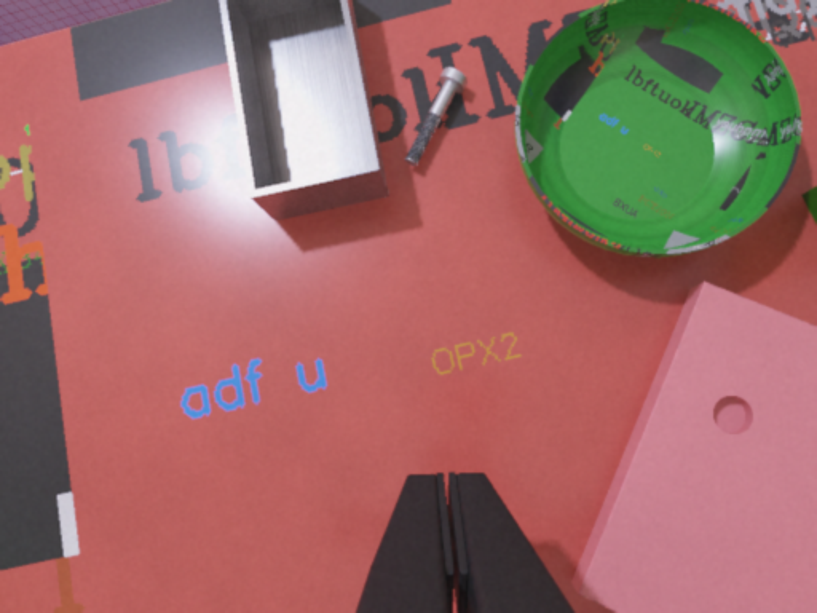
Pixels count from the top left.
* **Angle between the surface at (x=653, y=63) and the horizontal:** 29 degrees
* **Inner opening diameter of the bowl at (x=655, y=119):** 8 cm
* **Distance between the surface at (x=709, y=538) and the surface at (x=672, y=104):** 14 cm
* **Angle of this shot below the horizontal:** 80 degrees
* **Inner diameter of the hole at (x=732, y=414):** 1 cm
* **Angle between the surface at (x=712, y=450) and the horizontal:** 0 degrees
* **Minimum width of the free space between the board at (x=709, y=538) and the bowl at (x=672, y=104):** 1 cm
